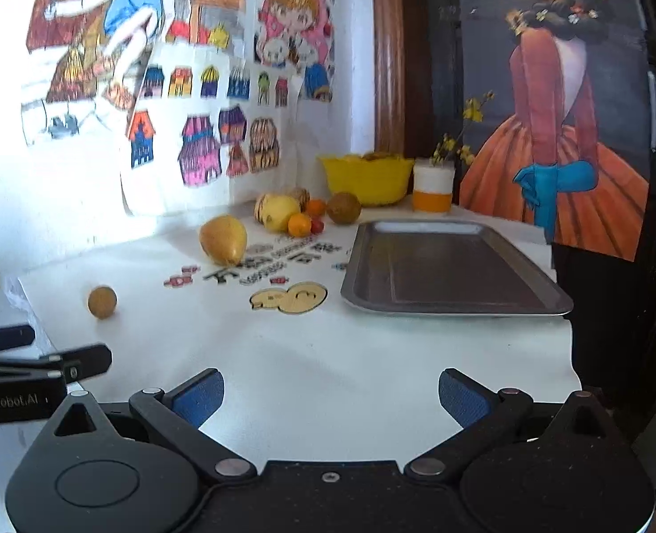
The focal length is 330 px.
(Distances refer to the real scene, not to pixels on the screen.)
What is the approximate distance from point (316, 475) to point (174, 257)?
0.37 meters

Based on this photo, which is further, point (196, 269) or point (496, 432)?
point (196, 269)

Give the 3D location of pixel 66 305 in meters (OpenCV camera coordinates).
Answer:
(-0.247, 0.031, 0.242)

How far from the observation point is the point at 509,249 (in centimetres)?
37.3

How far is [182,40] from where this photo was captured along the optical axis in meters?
0.38

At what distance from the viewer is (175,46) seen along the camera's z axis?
368mm

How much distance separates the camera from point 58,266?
0.931ft

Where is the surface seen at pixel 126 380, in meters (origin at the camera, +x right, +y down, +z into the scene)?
(-0.129, 0.070, 0.174)

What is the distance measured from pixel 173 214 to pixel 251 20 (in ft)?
1.24

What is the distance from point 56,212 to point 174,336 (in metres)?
0.26

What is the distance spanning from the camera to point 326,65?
666mm

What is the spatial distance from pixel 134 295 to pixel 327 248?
237mm

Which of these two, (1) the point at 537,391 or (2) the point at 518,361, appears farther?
(2) the point at 518,361

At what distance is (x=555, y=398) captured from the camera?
154mm

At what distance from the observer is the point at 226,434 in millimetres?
144

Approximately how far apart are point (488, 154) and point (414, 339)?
0.82 metres

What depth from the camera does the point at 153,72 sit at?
13.98 inches

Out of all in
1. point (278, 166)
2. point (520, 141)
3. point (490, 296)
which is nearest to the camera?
point (490, 296)

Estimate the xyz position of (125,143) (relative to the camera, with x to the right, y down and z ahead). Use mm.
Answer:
(-267, -168, 361)

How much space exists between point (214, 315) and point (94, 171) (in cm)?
27.4

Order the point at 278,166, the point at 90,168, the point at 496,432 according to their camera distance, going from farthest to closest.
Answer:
the point at 278,166
the point at 90,168
the point at 496,432

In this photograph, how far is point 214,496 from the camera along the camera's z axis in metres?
0.04

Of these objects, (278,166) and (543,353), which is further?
(278,166)
